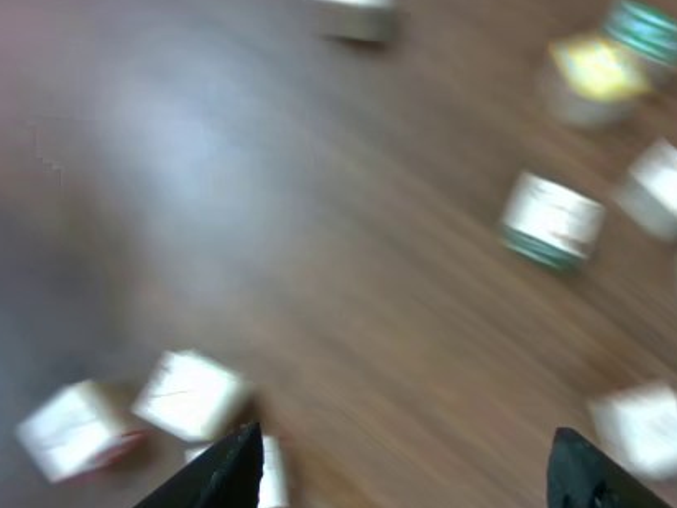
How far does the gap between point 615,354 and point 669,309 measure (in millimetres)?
39

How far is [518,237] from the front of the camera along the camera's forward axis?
0.827 ft

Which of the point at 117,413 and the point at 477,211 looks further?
the point at 477,211

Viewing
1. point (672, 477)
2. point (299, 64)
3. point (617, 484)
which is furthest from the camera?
point (299, 64)

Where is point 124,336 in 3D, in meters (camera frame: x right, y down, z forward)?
(-0.104, 0.040, 0.276)

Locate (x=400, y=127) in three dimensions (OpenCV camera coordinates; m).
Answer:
(0.035, -0.070, 0.295)

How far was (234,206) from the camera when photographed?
29.0 centimetres

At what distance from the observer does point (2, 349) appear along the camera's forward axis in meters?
0.279

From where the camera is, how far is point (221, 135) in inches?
11.86

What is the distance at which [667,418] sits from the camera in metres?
0.216

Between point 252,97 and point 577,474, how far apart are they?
0.273 meters

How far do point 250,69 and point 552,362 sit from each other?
229mm

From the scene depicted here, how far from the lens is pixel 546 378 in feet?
0.830

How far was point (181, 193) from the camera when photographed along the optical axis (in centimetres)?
29.4

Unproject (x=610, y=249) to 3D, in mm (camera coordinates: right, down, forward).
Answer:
(144, -3, 267)

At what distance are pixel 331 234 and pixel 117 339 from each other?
0.383ft

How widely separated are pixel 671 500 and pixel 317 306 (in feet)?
0.637

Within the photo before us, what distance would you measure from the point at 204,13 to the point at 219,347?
19.4cm

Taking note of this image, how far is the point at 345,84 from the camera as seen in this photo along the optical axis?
0.304m

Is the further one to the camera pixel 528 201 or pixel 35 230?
pixel 35 230

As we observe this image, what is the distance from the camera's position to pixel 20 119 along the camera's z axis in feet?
1.026

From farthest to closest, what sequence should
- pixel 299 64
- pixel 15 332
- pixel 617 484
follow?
1. pixel 299 64
2. pixel 15 332
3. pixel 617 484
